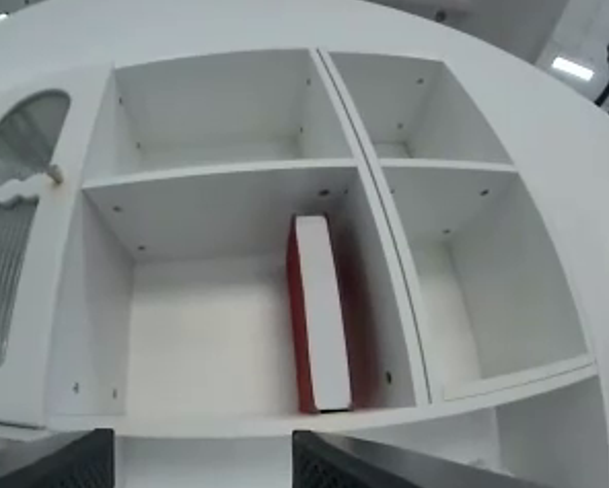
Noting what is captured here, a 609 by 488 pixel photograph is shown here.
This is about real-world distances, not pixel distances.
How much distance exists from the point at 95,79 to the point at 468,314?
86.1 centimetres

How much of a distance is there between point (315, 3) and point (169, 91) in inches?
43.97

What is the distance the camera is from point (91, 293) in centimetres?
36.4

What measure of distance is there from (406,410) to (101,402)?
40.2cm

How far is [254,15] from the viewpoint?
1.137 meters

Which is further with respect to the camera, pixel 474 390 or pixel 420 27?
pixel 420 27

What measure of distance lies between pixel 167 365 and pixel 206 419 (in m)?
0.117

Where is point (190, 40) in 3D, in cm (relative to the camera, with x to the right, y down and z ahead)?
(-37.0, -75.5, 98.3)

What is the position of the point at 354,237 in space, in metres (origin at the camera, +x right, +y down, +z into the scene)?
(0.074, -0.009, 0.473)

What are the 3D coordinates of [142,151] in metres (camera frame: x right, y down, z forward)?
(-0.381, -0.237, 0.677)

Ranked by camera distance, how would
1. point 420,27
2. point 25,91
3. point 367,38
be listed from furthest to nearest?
point 420,27, point 367,38, point 25,91

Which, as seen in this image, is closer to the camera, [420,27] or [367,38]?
[367,38]

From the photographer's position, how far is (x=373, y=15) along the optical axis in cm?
129.7

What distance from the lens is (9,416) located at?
0.648ft

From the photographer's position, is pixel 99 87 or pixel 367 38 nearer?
pixel 99 87

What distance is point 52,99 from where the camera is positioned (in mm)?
431

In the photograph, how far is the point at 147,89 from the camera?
56.1cm

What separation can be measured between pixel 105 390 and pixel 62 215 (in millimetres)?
270

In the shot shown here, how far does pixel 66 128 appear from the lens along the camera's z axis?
0.393 metres

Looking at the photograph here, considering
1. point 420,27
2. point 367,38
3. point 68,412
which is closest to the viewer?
point 68,412

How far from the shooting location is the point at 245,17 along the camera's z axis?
112.0cm

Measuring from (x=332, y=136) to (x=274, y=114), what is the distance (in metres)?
0.231

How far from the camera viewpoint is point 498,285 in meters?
0.555
